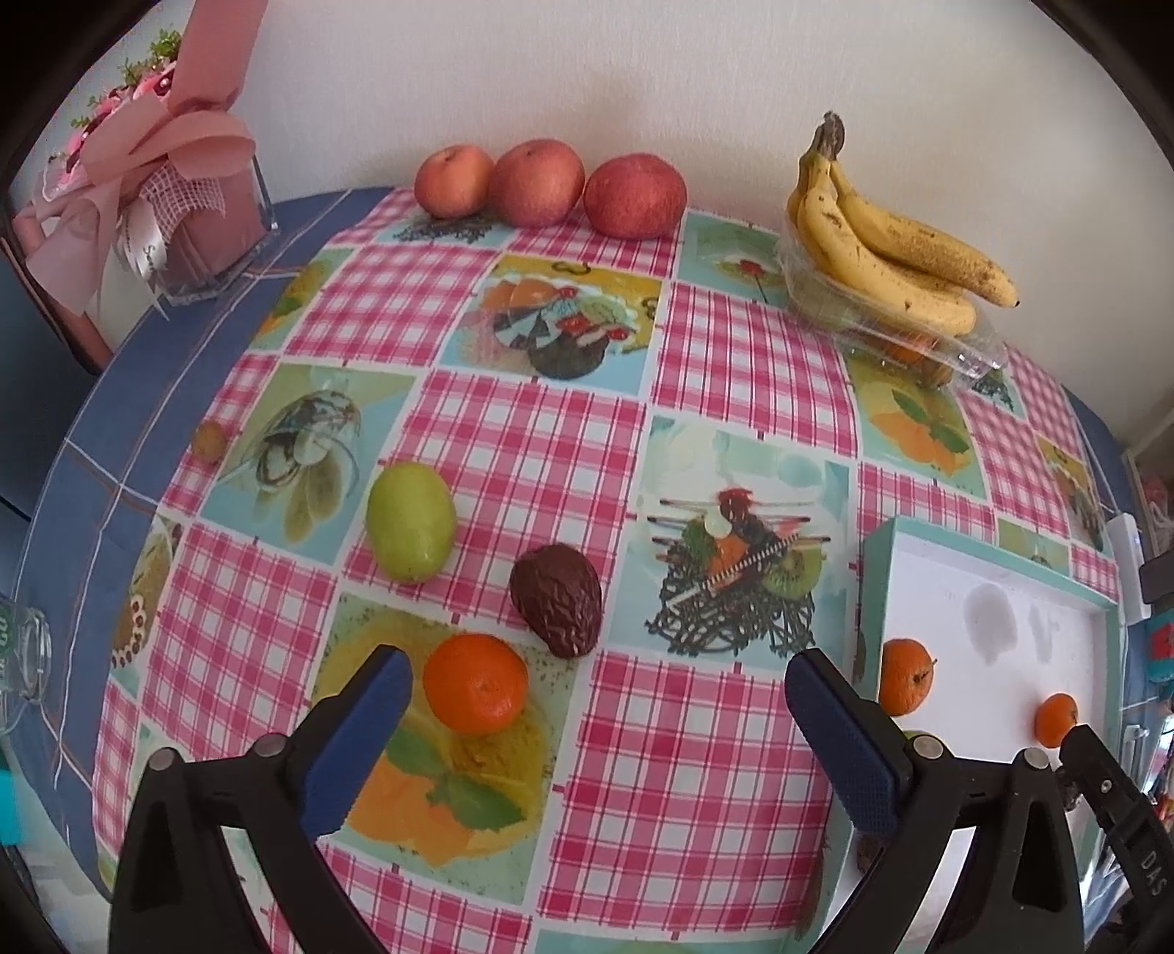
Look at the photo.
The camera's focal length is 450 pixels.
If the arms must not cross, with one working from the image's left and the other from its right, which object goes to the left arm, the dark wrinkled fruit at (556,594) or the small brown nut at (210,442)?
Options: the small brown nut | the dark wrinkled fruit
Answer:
the small brown nut
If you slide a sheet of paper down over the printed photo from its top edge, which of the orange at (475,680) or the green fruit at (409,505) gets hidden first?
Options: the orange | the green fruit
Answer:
the green fruit
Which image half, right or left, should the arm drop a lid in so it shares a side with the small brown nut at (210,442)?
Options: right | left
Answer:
left
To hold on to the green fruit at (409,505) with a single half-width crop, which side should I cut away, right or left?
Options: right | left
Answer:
right
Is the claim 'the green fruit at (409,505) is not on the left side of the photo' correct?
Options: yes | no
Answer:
no
